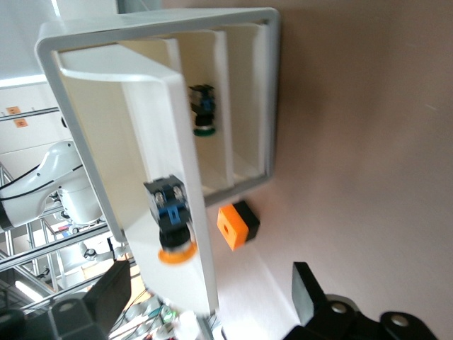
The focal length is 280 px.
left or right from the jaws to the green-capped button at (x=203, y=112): Left
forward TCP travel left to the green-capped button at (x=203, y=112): 27.8 cm
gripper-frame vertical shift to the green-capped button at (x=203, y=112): Up by 13.2 cm
